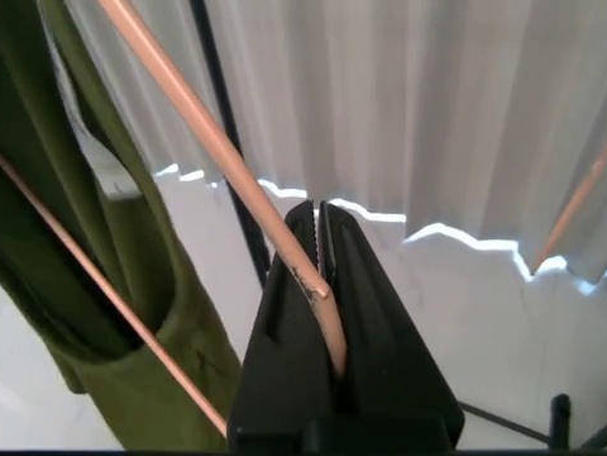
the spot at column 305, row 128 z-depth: 148 cm
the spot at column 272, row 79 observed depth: 142 cm
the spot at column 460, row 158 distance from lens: 133 cm
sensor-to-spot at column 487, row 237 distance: 148 cm
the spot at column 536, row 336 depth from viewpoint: 126 cm
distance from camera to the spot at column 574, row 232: 129 cm
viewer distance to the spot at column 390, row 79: 124 cm
